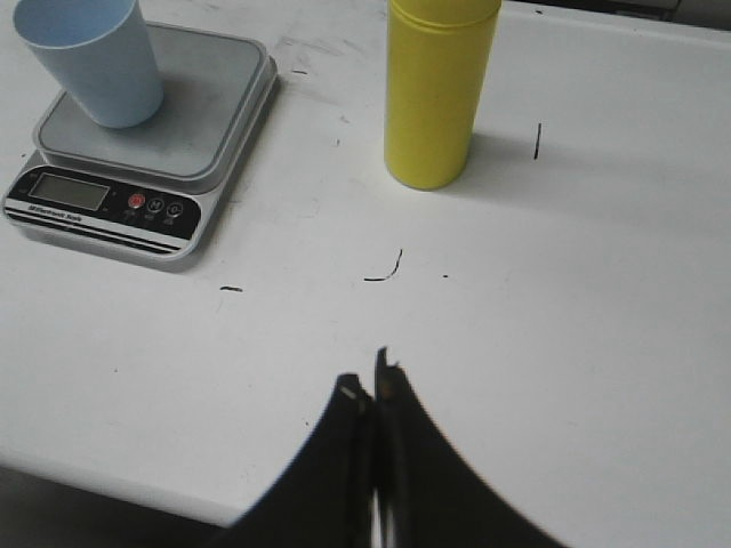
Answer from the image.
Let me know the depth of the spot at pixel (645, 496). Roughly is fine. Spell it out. thirty-two centimetres
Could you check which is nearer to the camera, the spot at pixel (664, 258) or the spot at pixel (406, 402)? the spot at pixel (406, 402)
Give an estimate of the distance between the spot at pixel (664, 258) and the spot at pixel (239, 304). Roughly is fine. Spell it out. thirty centimetres
